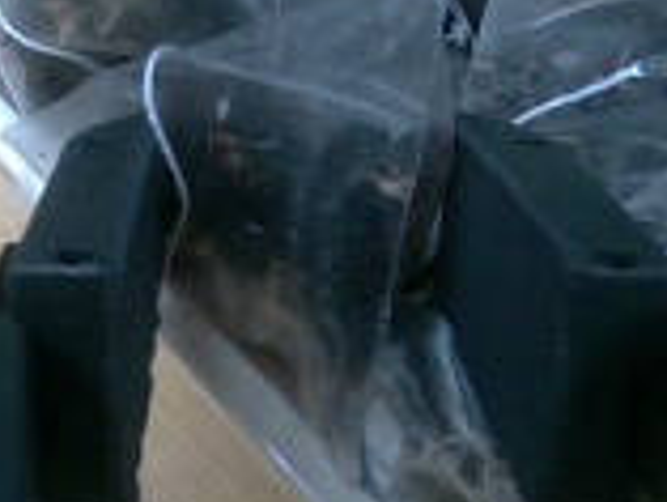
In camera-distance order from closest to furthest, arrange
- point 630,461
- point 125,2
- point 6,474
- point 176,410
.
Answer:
1. point 6,474
2. point 630,461
3. point 125,2
4. point 176,410

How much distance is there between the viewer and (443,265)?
0.288ft

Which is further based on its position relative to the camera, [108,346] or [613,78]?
[613,78]

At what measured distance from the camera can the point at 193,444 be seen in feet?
0.532

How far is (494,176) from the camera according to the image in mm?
81

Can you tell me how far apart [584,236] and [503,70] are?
0.047 metres

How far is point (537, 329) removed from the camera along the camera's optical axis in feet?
0.244

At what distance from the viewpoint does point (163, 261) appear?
0.296ft

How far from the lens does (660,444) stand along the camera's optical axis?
73 millimetres

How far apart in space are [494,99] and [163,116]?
0.046 meters

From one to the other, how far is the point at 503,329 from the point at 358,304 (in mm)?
15

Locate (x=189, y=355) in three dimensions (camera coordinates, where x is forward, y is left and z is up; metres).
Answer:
(0.098, 0.016, -0.011)

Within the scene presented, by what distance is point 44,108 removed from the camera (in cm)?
10.3

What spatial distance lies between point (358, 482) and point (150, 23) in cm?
5.4

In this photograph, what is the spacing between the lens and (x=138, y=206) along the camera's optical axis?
0.079 m

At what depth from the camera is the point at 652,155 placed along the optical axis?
98 mm

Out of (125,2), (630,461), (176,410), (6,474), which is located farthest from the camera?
(176,410)

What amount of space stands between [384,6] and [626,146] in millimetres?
31

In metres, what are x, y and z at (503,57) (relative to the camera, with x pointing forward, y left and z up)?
(0.116, -0.021, 0.024)

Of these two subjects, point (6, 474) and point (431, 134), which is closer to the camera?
point (6, 474)

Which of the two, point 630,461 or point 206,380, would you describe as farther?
point 206,380

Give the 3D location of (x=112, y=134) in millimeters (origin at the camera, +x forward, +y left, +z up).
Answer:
(88, 22, 11)
